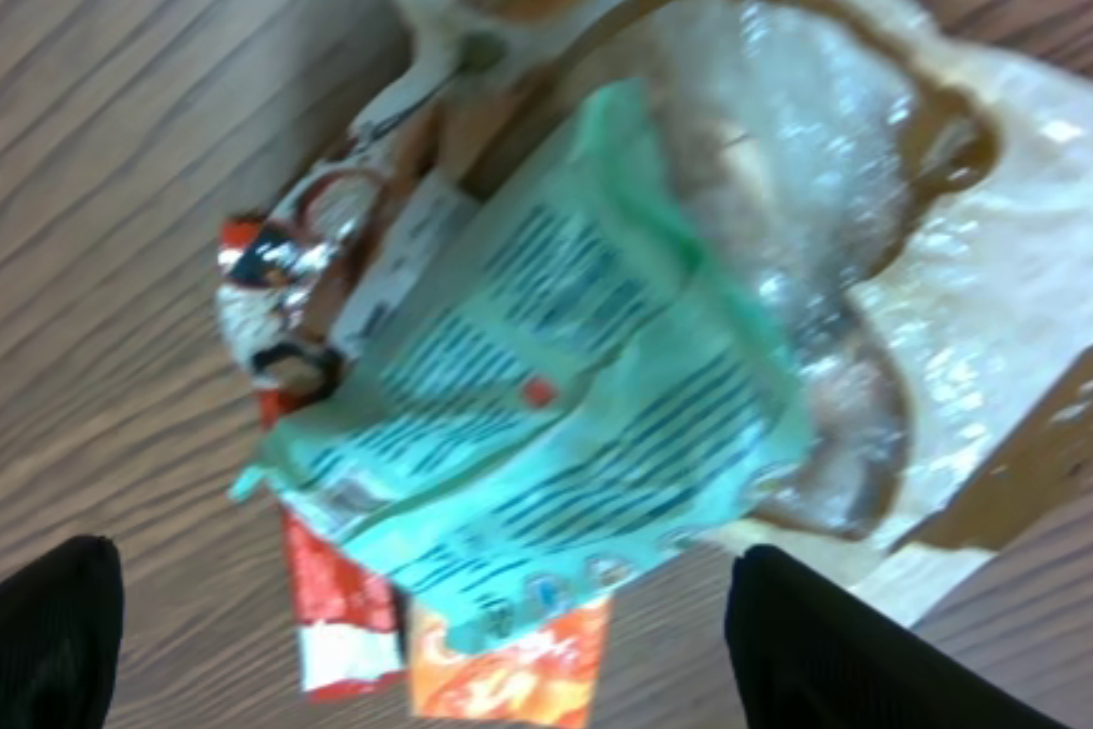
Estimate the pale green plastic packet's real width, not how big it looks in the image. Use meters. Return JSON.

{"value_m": 0.071}

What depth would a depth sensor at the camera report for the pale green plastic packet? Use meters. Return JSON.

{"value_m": 0.150}

